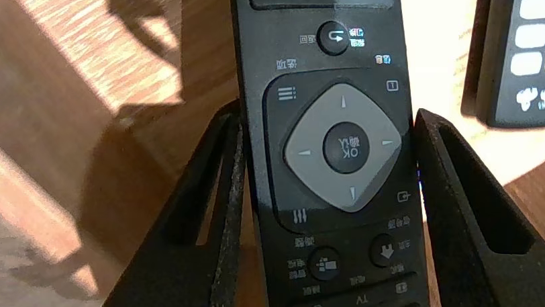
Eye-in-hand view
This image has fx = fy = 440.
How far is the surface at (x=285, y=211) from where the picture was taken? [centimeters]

It's roughly 9.1cm from the lens.

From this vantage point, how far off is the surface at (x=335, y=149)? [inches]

It's about 3.6in away.

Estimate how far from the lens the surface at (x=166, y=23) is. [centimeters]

Around 16.2cm.

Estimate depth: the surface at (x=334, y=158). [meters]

The surface at (x=334, y=158) sits about 0.091m away.

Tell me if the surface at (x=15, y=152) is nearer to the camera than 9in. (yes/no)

yes

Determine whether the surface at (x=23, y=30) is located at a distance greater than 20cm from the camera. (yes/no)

no

